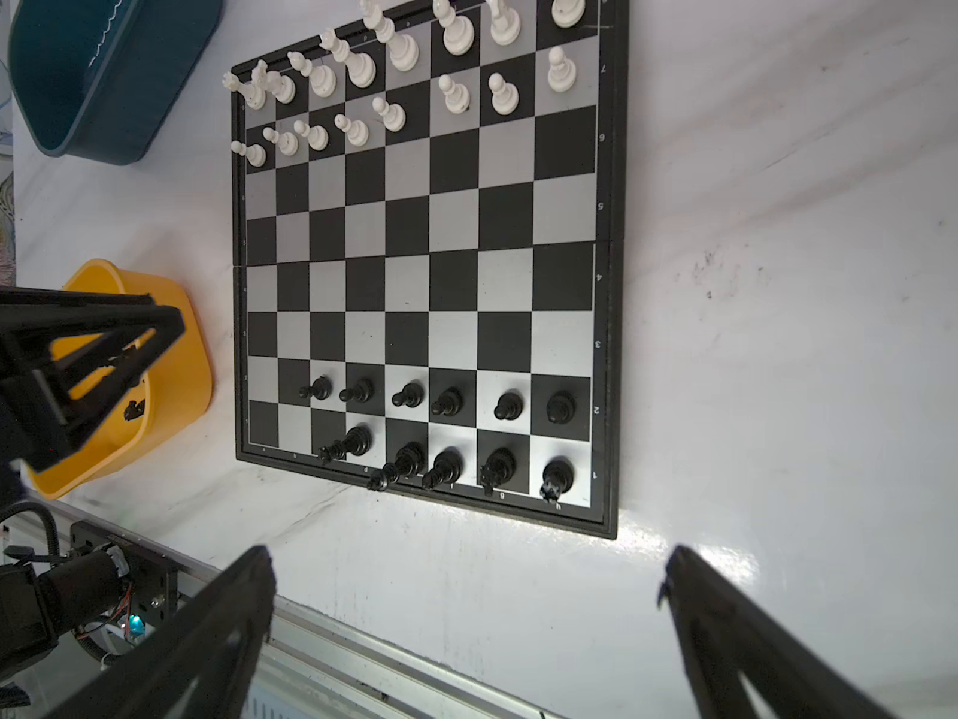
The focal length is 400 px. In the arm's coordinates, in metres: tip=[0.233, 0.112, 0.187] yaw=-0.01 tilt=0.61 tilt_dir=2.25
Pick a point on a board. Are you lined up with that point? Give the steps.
Board: pixel (452, 223)
Spot straight below the gripper: (570, 429)
Offset right in the picture ≈ -0.075 m
Offset up in the picture ≈ 0.120 m
Picture right, in the arm's axes = (cos(yaw), sin(yaw)) = (cos(-0.01), sin(-0.01)) = (1.000, -0.010)
Picture up, in the arm's axes = (-sin(yaw), cos(yaw)) = (0.010, 1.000)
Move = offset right × picture right + offset up × picture up = -0.075 × (1.000, -0.010) + 0.120 × (0.010, 1.000) = (-0.074, 0.121) m
New position = tip + move = (0.233, 0.112) + (-0.074, 0.121) = (0.159, 0.233) m
Length of the move = √((-0.074)² + 0.121²) = 0.142 m
Lined up (within 0.02 m)? 0.142 ≥ 0.02, so no
